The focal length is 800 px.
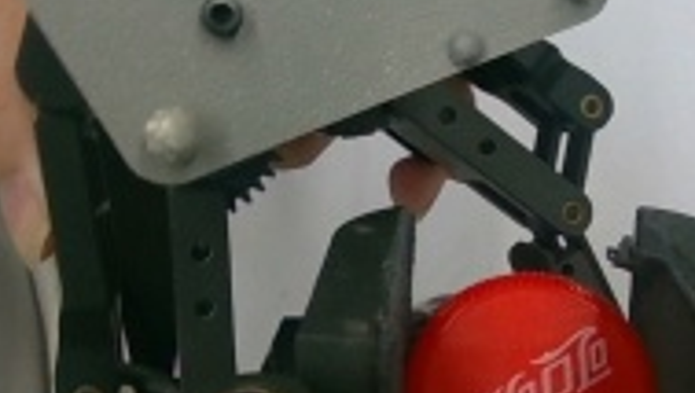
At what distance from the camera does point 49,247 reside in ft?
0.502

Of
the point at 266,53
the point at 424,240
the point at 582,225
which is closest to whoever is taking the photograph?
the point at 266,53

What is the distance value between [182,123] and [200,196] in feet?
0.181

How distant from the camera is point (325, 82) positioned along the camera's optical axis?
9.6cm

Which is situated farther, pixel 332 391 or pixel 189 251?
pixel 189 251

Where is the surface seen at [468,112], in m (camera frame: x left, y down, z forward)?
(-0.024, -0.017, 0.158)

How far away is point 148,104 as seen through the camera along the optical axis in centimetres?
9.3

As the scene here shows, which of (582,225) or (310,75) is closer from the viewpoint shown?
(310,75)

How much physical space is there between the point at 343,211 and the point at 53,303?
13.6cm

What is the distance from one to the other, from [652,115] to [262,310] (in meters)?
0.177

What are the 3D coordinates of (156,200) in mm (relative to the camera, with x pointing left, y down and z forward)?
(33, 1, 147)

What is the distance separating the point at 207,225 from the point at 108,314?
0.022 meters

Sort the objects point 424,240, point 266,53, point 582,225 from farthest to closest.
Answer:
point 424,240 → point 582,225 → point 266,53

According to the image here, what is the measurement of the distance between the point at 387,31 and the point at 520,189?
0.241 feet

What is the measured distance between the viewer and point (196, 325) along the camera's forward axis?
146 millimetres

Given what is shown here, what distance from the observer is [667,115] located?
32.1 centimetres

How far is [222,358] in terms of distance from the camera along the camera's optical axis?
148mm

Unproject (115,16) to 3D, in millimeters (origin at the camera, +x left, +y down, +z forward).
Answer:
(25, -20, 92)

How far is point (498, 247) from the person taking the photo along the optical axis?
0.307 m

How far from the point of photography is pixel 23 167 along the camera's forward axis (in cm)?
15.1

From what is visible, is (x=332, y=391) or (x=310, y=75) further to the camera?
(x=310, y=75)

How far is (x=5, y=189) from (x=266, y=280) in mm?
168

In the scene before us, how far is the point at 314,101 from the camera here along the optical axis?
9.6cm
